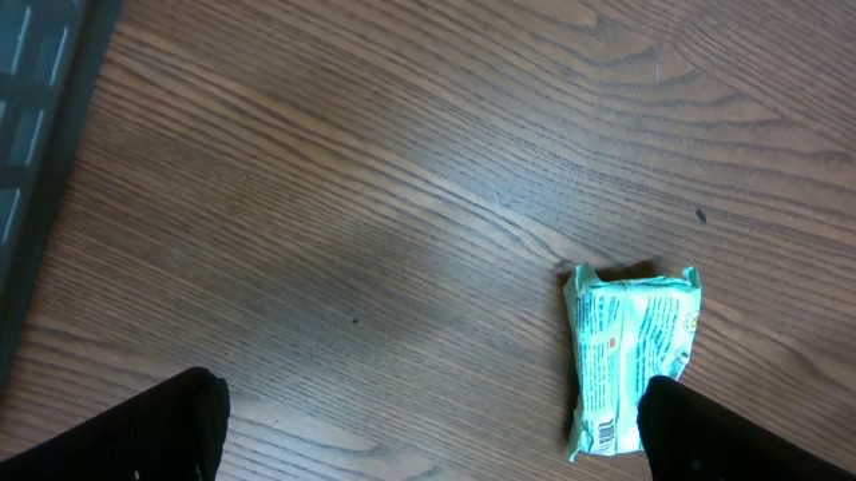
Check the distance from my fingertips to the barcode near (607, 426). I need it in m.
~0.202m
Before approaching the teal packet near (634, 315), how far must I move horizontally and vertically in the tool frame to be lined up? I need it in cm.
Right: 11.4cm / down: 6.9cm
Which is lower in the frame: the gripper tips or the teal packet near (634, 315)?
The gripper tips
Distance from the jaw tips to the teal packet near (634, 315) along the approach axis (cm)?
~12.6cm
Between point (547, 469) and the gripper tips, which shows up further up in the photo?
The gripper tips
